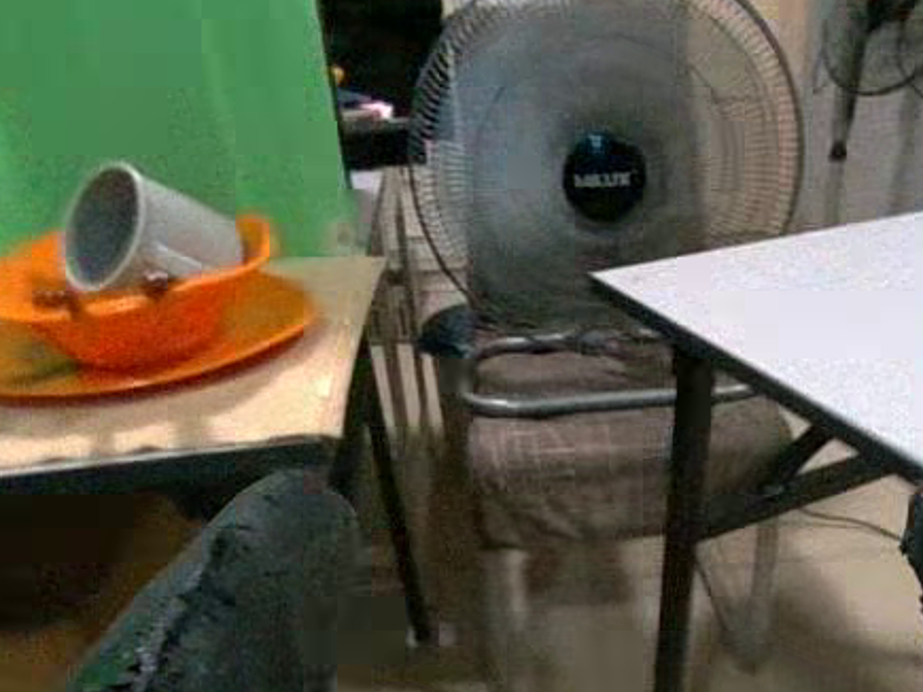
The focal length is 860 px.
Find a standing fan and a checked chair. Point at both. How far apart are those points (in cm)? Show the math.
Standing fan: at (607, 153), depth ≈ 91.2 cm
Checked chair: at (618, 451), depth ≈ 92.5 cm
Gap across the image ≈ 31.6 cm
Depth gap = 92.5 − 91.2 = 1.3 cm
Total distance = √(gap across the image² + depth gap²) = √(31.6² + 1.3²) = 31.6 cm
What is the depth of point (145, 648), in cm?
6.3
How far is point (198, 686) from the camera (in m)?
0.064
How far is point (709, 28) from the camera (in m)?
0.894
